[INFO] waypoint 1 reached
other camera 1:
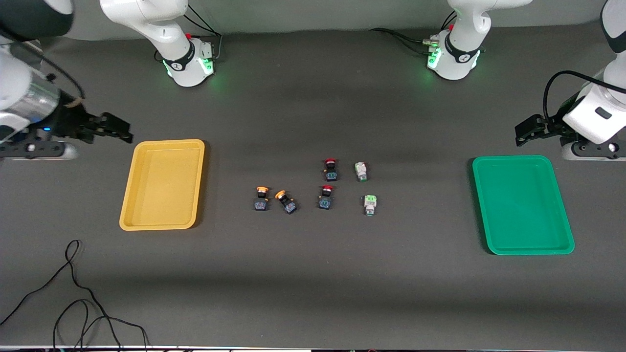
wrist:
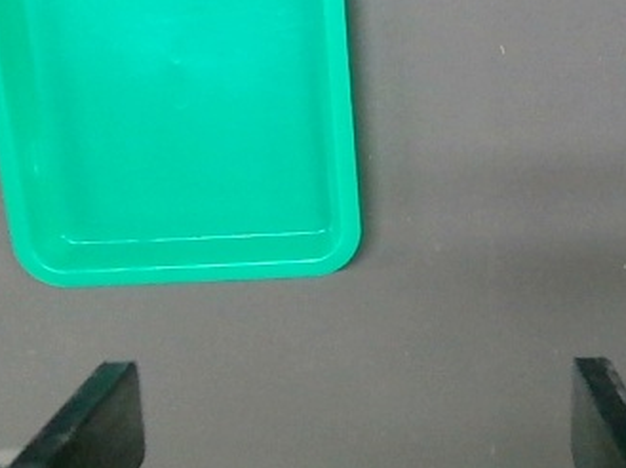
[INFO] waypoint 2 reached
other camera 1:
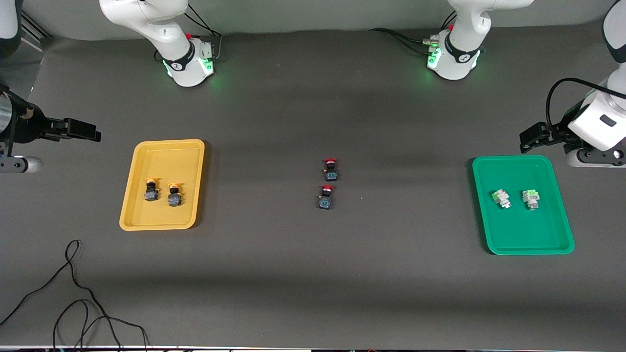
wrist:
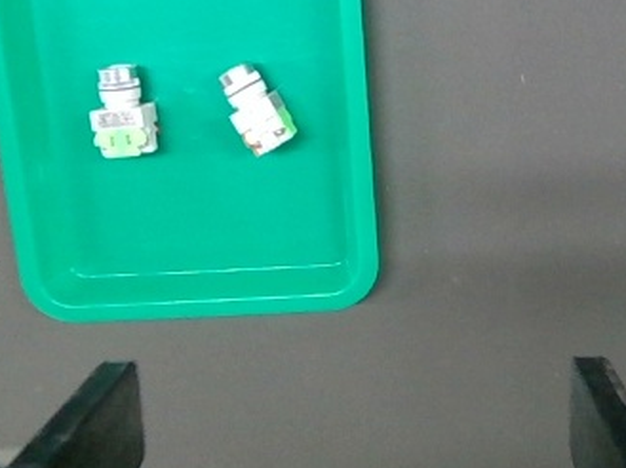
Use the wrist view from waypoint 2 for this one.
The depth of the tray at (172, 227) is 0.557 m.
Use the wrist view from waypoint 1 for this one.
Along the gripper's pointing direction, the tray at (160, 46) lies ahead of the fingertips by 0.392 m.
